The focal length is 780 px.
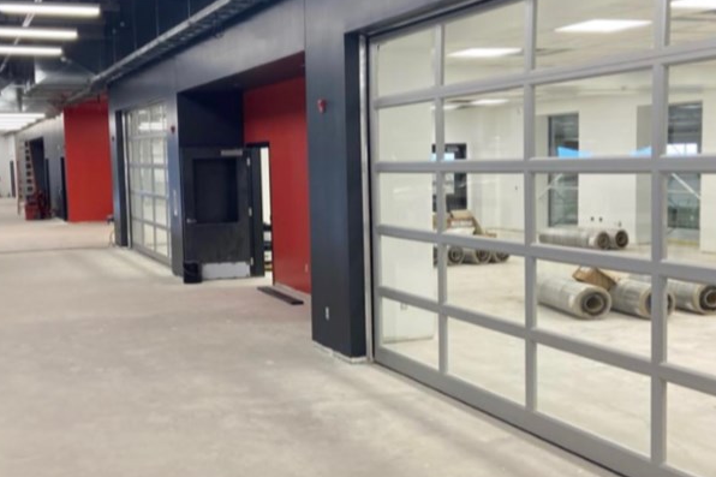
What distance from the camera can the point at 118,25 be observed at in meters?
14.4

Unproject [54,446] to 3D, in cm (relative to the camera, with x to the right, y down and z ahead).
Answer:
(-192, 132, 488)

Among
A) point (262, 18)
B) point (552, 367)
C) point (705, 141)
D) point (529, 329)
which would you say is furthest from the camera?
point (262, 18)

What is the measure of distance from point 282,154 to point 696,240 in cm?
651

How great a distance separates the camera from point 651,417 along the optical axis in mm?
4128

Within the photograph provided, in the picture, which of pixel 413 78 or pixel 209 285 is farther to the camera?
pixel 209 285

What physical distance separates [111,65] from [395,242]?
10.1 metres

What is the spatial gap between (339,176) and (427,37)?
138 centimetres

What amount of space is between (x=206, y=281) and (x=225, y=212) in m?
1.09

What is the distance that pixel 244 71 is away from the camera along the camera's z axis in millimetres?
8900

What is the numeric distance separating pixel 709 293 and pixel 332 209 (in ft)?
13.1

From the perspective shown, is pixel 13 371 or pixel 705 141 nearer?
pixel 705 141

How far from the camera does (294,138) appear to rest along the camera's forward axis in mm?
10196

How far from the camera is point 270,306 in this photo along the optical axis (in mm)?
9533

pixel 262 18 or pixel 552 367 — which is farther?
pixel 262 18

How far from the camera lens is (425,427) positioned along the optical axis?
521 centimetres

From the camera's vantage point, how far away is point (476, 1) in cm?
525

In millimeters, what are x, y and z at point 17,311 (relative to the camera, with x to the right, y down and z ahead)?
(-4154, 894, 9329)

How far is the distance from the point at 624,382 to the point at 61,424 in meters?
4.09

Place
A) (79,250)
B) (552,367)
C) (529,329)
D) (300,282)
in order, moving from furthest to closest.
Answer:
(79,250) → (300,282) → (552,367) → (529,329)

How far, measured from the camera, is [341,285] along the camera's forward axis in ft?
22.4

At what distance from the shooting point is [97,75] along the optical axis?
47.6ft

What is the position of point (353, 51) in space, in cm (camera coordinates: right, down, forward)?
(-4, -157, 651)
